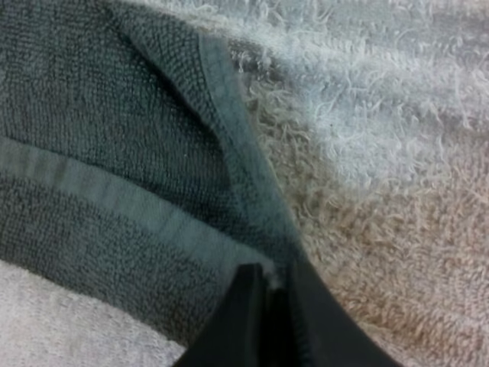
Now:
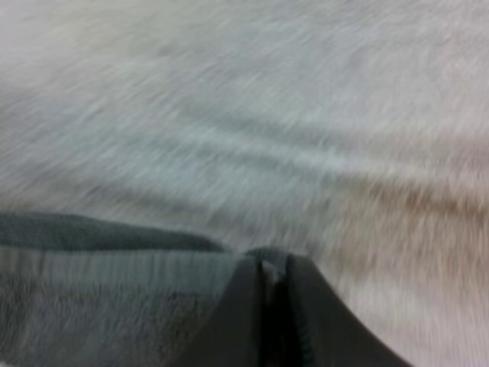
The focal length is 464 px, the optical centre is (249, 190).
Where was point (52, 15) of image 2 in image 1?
out of view
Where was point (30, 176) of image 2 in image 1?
out of view
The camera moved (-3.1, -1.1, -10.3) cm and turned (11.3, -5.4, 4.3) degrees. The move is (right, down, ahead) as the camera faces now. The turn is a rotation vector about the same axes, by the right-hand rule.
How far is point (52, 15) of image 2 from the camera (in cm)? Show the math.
Same point in image 1: out of view, so can't triangulate
Depth ≈ 35.7 cm
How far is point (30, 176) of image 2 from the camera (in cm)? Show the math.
Same point in image 1: out of view, so can't triangulate
Depth ≈ 35.2 cm
